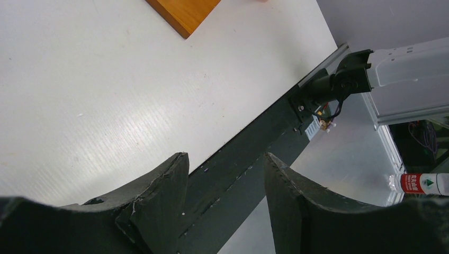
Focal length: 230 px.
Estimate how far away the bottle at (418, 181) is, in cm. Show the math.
Actual size ≈ 6.1 cm
Endpoints: (418, 173), (418, 193)
Size in pixels = 193 - 173 = 20 px
Distance = focal length · actual size / size in pixels = 230 · 6.1 / 20 = 70.2 cm
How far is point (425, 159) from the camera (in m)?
2.182
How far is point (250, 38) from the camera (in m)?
0.482
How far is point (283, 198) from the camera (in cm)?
9.5
